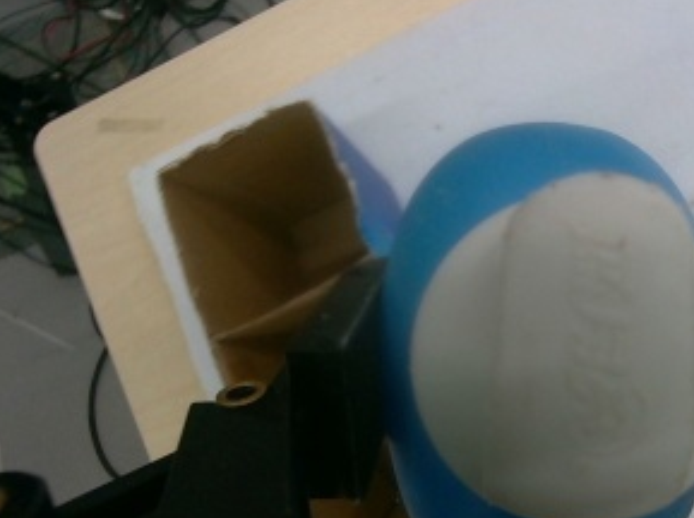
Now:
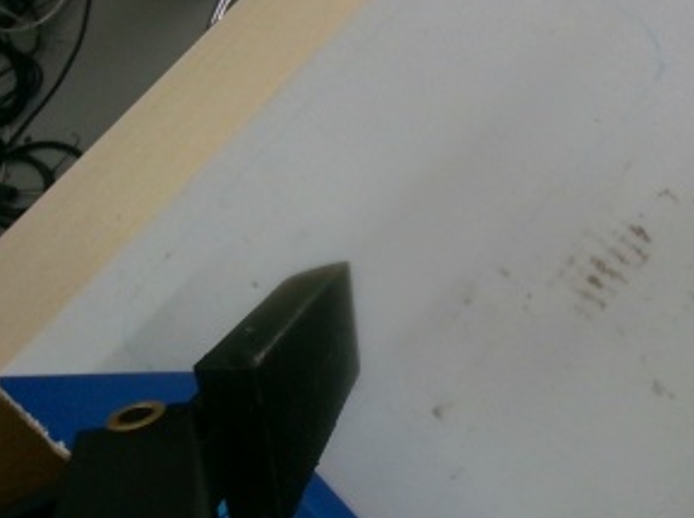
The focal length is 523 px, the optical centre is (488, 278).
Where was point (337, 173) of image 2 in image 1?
[534, 64]
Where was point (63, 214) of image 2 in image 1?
[303, 18]
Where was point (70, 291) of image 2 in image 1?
[290, 80]
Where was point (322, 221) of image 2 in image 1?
[509, 98]
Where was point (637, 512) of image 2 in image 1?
hidden
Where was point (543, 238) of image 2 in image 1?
[679, 177]
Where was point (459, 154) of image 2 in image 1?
[638, 85]
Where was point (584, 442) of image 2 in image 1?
hidden
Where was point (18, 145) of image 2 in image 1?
out of view
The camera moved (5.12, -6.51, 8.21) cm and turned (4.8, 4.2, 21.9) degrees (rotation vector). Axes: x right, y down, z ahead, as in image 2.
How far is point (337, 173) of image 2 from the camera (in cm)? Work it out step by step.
Same point in image 1: (534, 64)
Lens distortion: small
Corrected for the turn = (534, 64) rotated by (-4.8, -4.2, -21.9) degrees = (423, 118)
Shift in x = 423 - 337 = 86 px
Pixels from centre = 423 - 488 = -65 px
Depth = (focal length * move right - pixels from centre * move ahead) / shift = (523 * 5.12 - (-65) * 8.21) / 86 = (2677.76 - (-533.65)) / 86 = 3211.41 / 86 = 37.3 cm
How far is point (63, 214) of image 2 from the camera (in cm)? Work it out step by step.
Same point in image 1: (303, 18)
Lens distortion: small
Corrected for the turn = (303, 18) rotated by (-4.8, -4.2, -21.9) degrees = (189, 155)
Shift in x = 189 - 63 = 126 px
Pixels from centre = 189 - 488 = -299 px
Depth = (focal length * move right - pixels from centre * move ahead) / shift = (523 * 5.12 - (-299) * 8.21) / 126 = (2677.76 - (-2454.79)) / 126 = 5132.55 / 126 = 40.7 cm
